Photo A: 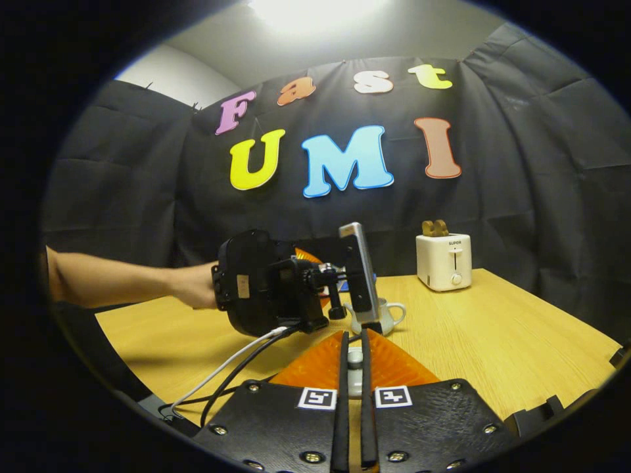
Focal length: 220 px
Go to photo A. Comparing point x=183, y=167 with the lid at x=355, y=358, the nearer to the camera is the lid at x=355, y=358.
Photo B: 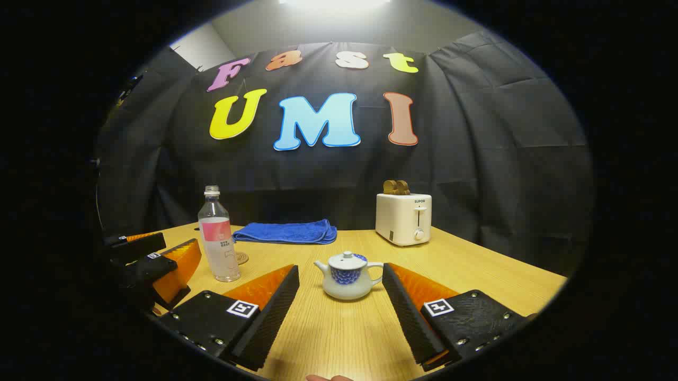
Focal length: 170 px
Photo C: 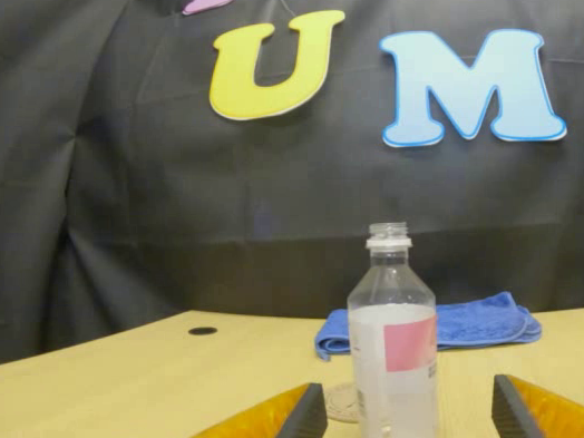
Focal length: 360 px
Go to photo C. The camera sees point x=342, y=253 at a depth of 67 cm.
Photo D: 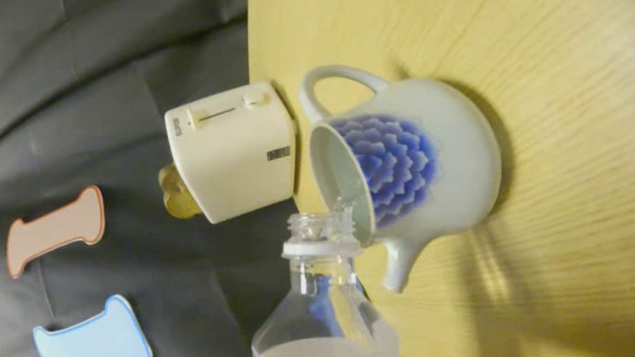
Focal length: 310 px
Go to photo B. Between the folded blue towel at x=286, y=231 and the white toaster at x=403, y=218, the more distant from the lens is the folded blue towel.
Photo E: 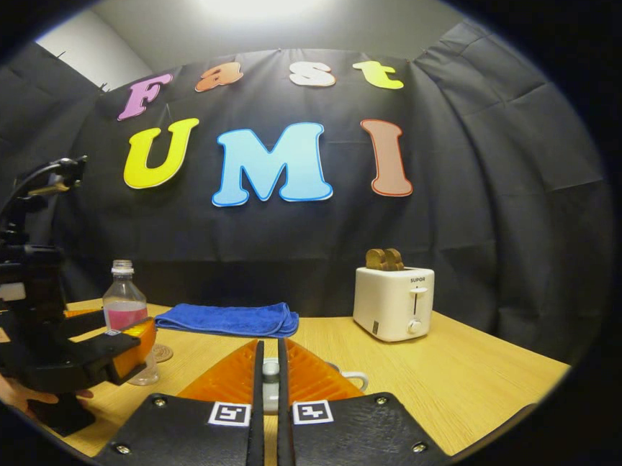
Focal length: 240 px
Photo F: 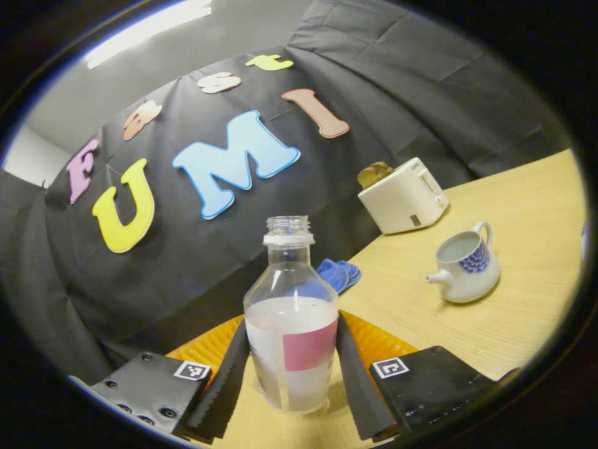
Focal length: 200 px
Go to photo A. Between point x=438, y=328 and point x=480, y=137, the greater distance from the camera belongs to point x=480, y=137.
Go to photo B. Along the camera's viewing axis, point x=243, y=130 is 59 cm out.
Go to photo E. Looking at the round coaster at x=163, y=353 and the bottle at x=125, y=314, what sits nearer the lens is the bottle.
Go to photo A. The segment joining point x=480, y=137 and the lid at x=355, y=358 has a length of 96 cm.
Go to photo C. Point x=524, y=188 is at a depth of 54 cm.
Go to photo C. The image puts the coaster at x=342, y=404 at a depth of 31 cm.
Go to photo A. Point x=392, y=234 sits 71 cm from the camera.
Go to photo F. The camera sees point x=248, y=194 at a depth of 55 cm.
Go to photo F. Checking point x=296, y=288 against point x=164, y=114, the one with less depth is point x=296, y=288.
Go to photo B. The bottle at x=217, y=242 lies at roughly 21 cm from the camera.
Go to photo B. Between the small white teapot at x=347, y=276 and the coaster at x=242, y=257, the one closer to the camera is the small white teapot.
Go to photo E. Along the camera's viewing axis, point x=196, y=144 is 64 cm out.
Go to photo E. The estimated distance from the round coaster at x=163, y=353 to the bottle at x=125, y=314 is 18 cm.
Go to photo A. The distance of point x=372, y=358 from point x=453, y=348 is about 24 cm.
